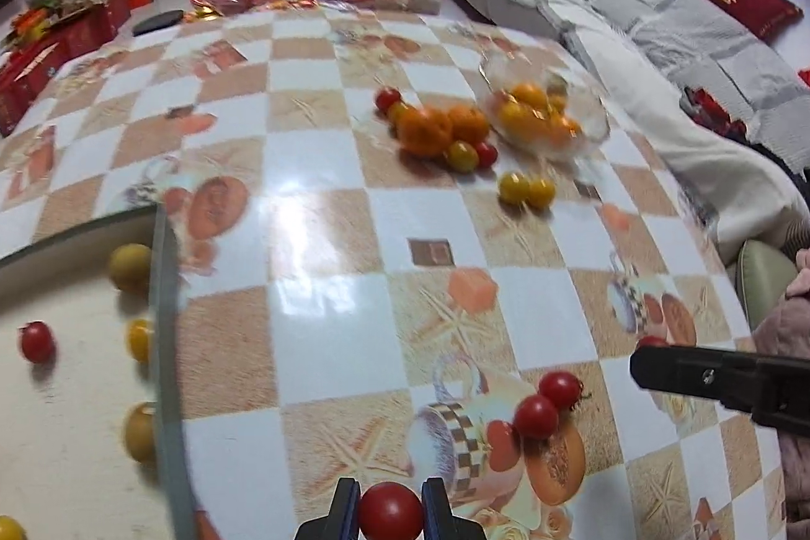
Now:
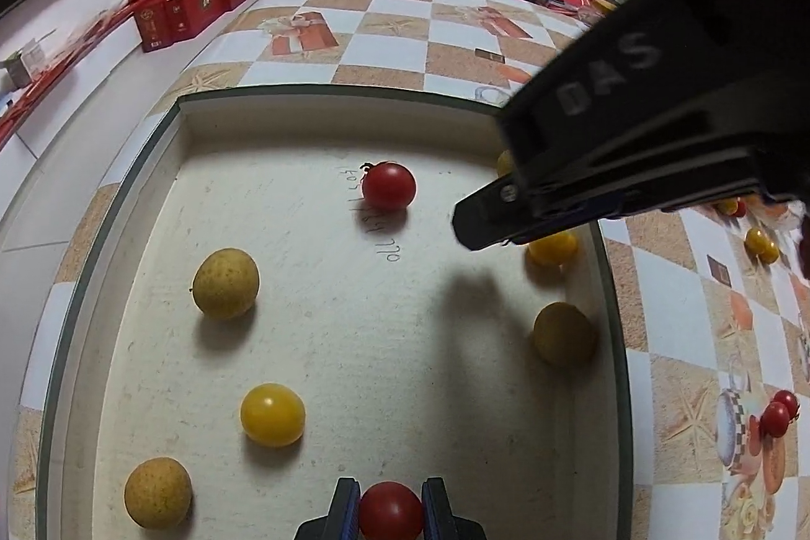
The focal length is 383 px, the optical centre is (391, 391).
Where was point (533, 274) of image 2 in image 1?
[143, 373]
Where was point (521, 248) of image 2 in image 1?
[128, 354]
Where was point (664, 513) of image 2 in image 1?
out of view
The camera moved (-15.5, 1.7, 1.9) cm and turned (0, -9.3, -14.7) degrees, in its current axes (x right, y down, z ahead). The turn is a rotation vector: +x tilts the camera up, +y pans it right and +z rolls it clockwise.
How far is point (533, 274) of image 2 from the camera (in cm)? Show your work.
Same point in image 1: (143, 373)
Lens distortion: too large to triangulate
Depth ≈ 16.1 cm
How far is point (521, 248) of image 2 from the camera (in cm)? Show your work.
Same point in image 1: (128, 354)
Lens distortion: too large to triangulate
Depth ≈ 16.4 cm
